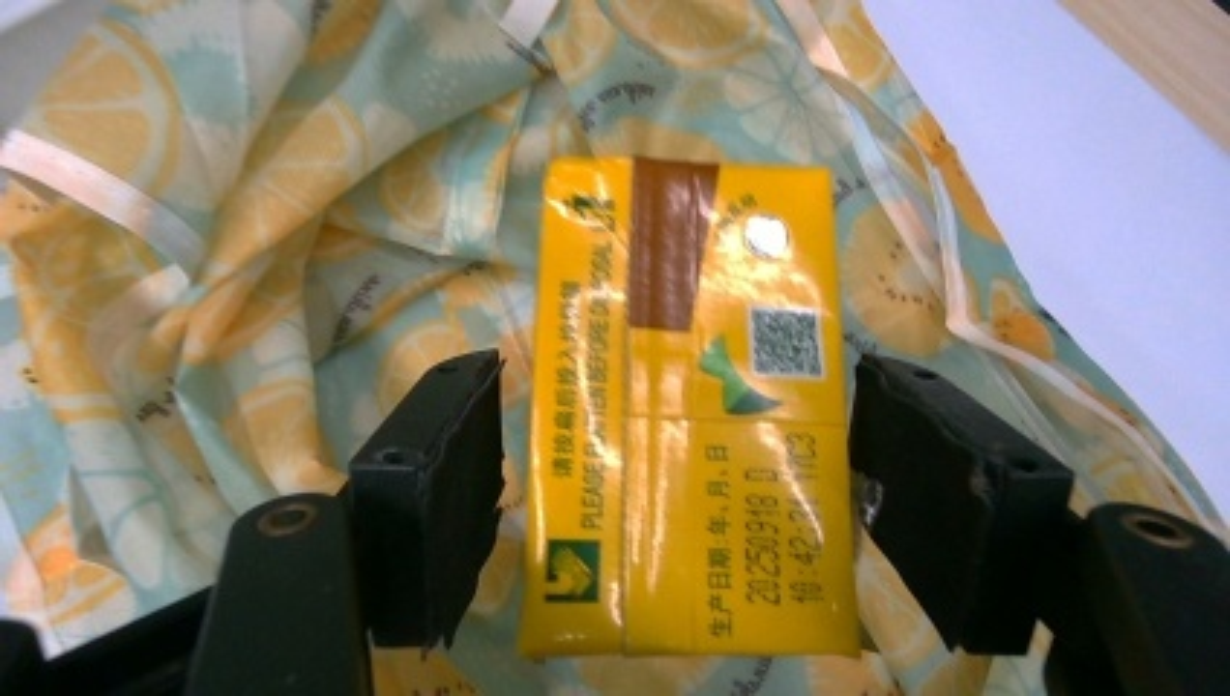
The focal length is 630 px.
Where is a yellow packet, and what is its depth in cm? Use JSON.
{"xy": [683, 291], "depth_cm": 11.0}
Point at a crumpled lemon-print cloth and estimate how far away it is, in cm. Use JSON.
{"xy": [274, 218], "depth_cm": 13.8}
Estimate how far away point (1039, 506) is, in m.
0.067
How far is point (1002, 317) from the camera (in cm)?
17.5
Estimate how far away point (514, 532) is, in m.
0.165
